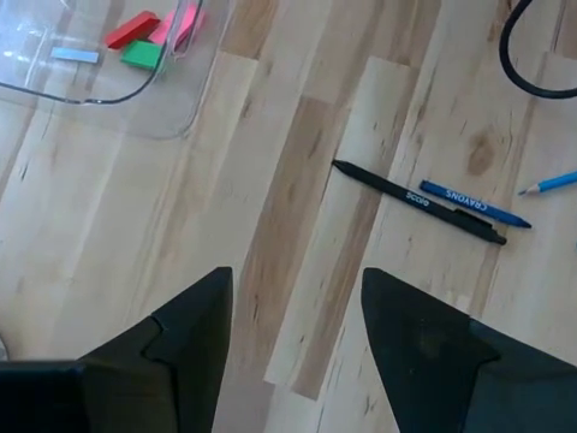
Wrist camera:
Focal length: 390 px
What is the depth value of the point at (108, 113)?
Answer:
About 12.9 inches
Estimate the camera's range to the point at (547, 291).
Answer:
About 11.8 inches
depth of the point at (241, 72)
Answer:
About 12.9 inches
